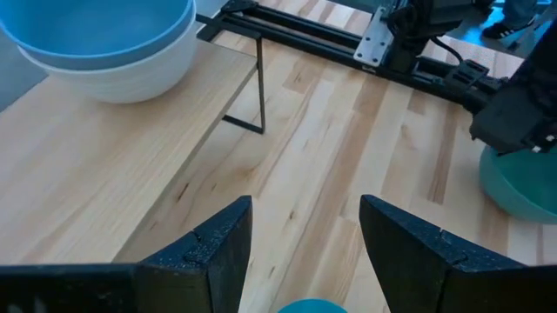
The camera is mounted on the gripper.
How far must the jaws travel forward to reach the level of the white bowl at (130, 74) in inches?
5.5 inches

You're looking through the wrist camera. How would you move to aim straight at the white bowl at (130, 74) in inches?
Left: 5.2 inches / up: 1.7 inches

